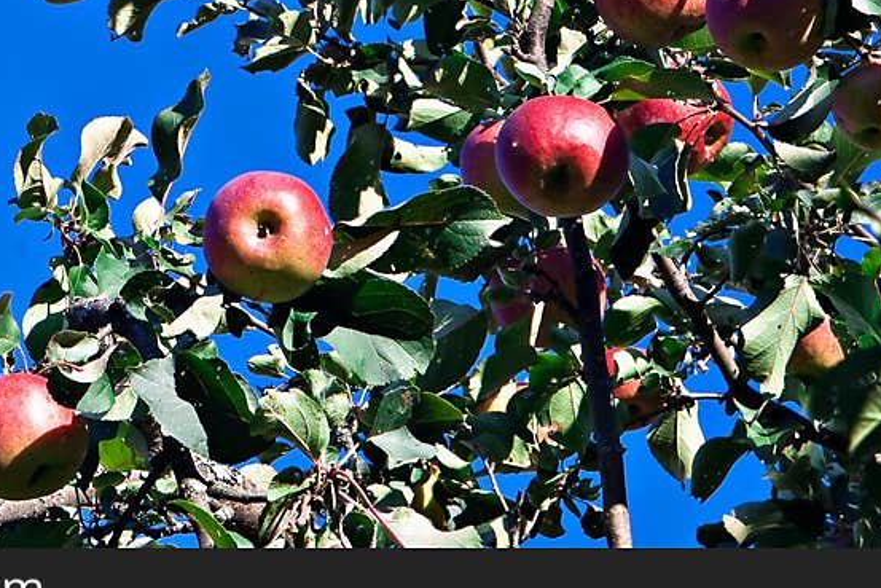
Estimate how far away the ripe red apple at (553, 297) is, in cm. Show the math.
Edges: (492, 320), (602, 270)
True size: about 23.5 cm
Apparent size = sqrt((602 - 492)^2 + (320 - 270)^2) = 121 px
Focal length: about 3160 px
Depth = focal length * true size / apparent size = 3160 * 23.5 / 121 = 613.7 cm
